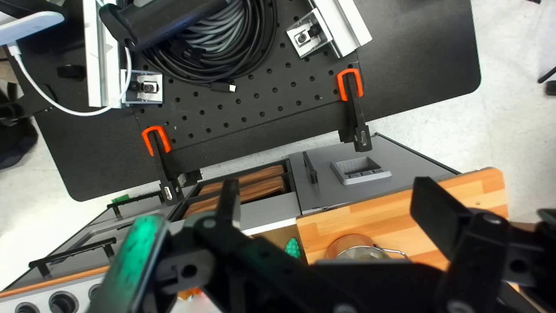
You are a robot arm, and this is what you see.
Compute the depth of the pot at pixel 354,243 in camera coordinates. Answer: Approximately 60 centimeters
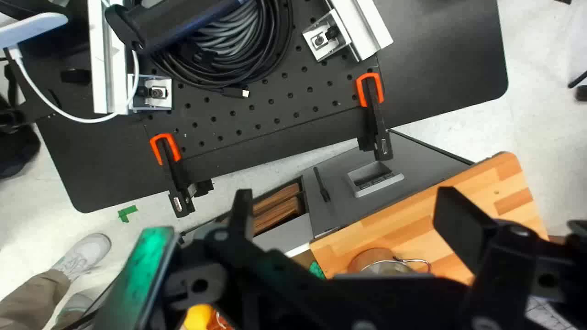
Compute the depth of the black perforated worktop at pixel 449,55 in camera coordinates. Answer: Approximately 42 centimeters
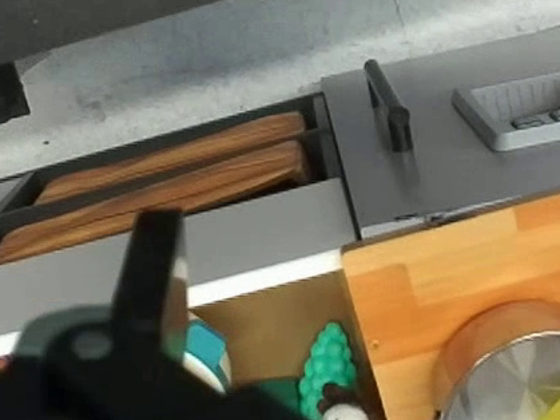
Compute the depth of the pot at pixel 487,404 in camera coordinates. Answer: Approximately 58 centimeters
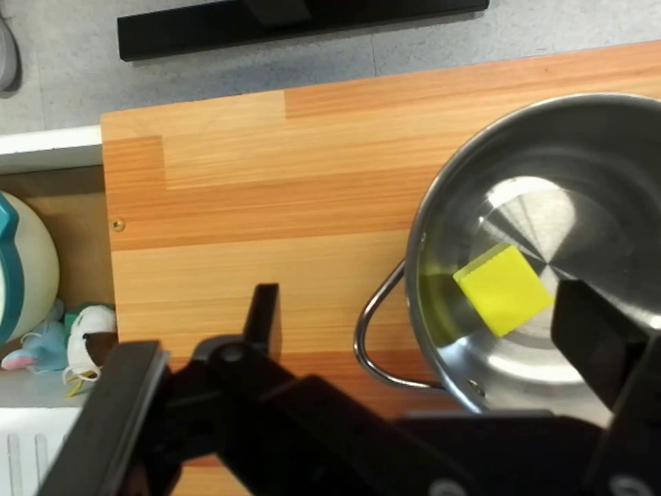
Compute the depth of the surface at 585,219 in camera coordinates. Answer: Approximately 24 centimeters
